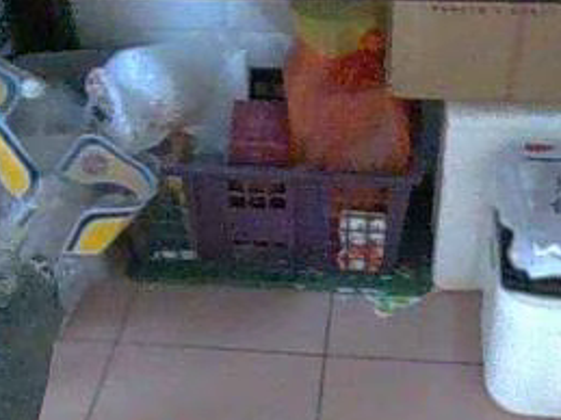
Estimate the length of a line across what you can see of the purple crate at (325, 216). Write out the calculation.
Real size ≈ 27.7 cm
Opposite edges: (190, 219), (406, 215)
Size in the image = √((406 - 190)² + (219 - 215)²) = 216 px
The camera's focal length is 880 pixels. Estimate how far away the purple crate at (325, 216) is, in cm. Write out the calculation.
Distance from the camera = focal length × real size / size in the image = 880 × 27.7 / 216 = 112.9 cm
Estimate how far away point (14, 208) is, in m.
0.95
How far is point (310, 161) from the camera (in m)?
1.07
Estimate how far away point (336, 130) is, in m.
1.05
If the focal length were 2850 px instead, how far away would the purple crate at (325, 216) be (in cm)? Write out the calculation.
Distance from the camera = focal length × real size / size in the image = 2850 × 27.7 / 216 = 365.5 cm
